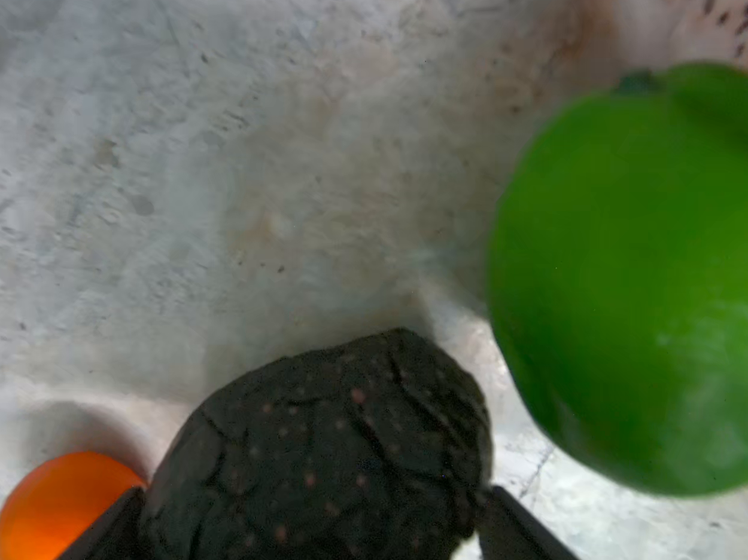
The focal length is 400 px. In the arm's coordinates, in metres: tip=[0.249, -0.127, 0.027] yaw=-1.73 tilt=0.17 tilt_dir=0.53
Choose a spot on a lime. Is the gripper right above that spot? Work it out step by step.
Lime: at (680, 277)
Spot straight below the gripper: (319, 435)
Offset right in the picture ≈ 0.048 m
Offset up in the picture ≈ 0.062 m
Picture right, in the arm's axes = (cos(yaw), sin(yaw)) = (cos(-1.73), sin(-1.73)) = (-0.159, -0.987)
Picture up, in the arm's axes = (-sin(yaw), cos(yaw)) = (0.987, -0.159)
Move = offset right × picture right + offset up × picture up = 0.048 × (-0.159, -0.987) + 0.062 × (0.987, -0.159) = (0.054, -0.057) m
New position = tip + move = (0.249, -0.127) + (0.054, -0.057) = (0.303, -0.184) m
Distance to move = √(0.054² + (-0.057)²) = 0.079 m
Lined up (within 0.02 m)? 0.079 ≥ 0.02, so no
